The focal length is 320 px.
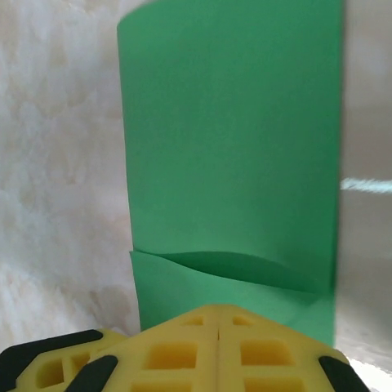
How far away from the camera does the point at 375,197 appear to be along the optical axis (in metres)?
0.09

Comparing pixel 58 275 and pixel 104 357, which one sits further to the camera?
pixel 58 275

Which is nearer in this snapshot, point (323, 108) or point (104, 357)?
point (104, 357)

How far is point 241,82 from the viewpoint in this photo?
11.1 centimetres

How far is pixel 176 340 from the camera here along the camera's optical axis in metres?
0.07

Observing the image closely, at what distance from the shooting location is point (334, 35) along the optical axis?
0.09 meters

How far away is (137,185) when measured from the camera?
0.505ft

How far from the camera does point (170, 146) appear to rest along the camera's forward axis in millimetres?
137

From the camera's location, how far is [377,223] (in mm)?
87

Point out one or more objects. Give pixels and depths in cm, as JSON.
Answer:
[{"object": "paper", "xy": [231, 139], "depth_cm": 11.6}]

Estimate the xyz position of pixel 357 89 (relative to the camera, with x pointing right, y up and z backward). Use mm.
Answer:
(45, 30, -87)

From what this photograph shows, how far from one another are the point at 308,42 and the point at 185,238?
86 millimetres

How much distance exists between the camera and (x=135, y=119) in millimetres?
150

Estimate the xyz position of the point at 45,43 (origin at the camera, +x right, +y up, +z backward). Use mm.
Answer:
(-89, 90, -195)

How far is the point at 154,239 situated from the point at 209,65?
79mm

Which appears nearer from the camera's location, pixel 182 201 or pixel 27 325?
pixel 182 201

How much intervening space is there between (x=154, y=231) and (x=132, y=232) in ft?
0.05

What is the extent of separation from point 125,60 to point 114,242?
0.09 metres
